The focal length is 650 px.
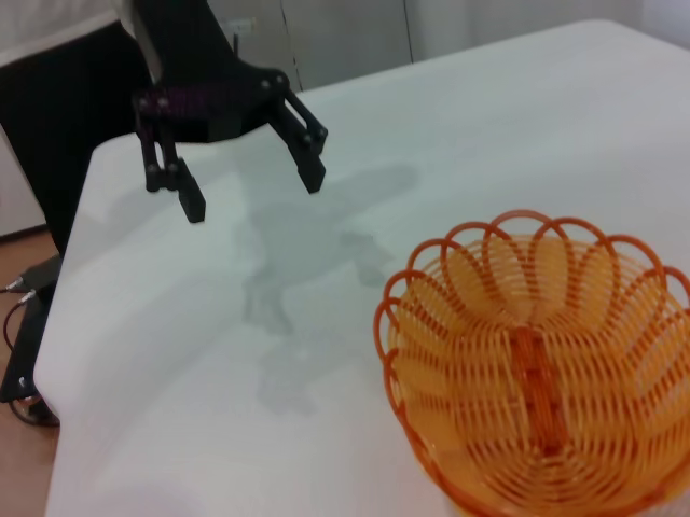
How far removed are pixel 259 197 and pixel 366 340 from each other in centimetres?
20.8

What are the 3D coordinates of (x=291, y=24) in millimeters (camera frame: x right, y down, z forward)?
(-171, -666, 1850)

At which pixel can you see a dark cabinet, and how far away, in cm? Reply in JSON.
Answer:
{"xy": [65, 119], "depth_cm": 117.3}

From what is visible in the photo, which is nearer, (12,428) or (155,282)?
(155,282)

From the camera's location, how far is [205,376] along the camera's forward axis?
0.37 meters

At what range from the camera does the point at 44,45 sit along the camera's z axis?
1.12 m

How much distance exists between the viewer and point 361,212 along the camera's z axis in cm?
49.2

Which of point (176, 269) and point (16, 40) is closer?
point (176, 269)

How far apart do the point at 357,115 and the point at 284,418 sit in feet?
1.28

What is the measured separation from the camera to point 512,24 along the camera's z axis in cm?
123.4

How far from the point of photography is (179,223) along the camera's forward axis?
1.702 feet

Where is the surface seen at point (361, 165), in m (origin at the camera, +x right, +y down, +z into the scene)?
(0.008, -0.081, 0.557)

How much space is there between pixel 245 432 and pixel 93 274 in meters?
0.21

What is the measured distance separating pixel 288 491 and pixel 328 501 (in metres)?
0.02

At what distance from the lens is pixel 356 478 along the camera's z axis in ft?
0.97

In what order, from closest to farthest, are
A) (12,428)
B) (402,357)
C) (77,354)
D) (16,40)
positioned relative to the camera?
(402,357) < (77,354) < (16,40) < (12,428)

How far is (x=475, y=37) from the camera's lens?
4.639 feet

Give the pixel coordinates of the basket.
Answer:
[540,366]

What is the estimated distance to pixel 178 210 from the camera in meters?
0.54
